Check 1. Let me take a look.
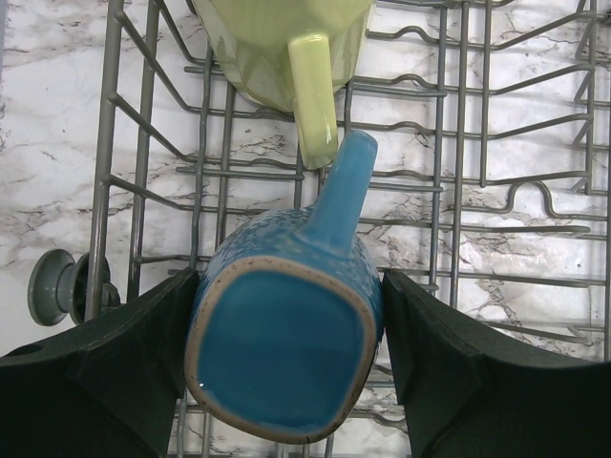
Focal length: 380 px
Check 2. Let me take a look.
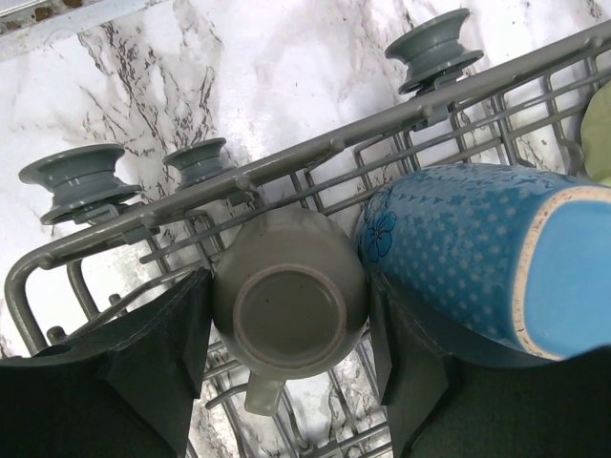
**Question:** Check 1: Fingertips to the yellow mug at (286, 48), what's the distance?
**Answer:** Roughly 88mm.

